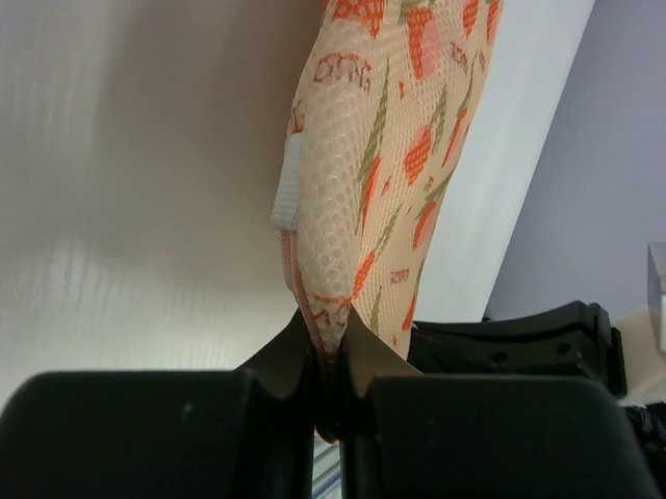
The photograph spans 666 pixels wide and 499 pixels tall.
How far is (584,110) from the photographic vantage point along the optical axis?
2.164 ft

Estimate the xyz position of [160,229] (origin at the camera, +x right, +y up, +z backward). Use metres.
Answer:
(-0.068, 0.009, -0.159)

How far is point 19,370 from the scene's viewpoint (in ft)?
0.443

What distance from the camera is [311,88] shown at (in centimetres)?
9.9

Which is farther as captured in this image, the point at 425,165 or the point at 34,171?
the point at 425,165

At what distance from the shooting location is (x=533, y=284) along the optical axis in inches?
28.49

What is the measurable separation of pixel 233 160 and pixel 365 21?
0.090 m

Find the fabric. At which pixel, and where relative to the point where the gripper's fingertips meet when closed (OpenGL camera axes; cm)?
(359, 177), offset (1.0, 3.7, 4.7)

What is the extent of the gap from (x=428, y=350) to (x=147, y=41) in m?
0.212

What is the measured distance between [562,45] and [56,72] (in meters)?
0.579

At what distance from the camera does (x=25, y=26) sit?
0.353 ft

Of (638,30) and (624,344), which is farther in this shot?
(638,30)

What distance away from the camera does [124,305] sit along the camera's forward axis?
157 mm

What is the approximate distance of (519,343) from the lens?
231 mm

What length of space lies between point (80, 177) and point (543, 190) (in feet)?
2.395

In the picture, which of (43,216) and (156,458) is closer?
(156,458)

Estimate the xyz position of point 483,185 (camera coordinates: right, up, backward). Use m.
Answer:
(0.164, 0.073, -0.448)

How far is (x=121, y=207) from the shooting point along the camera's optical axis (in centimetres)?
14.4
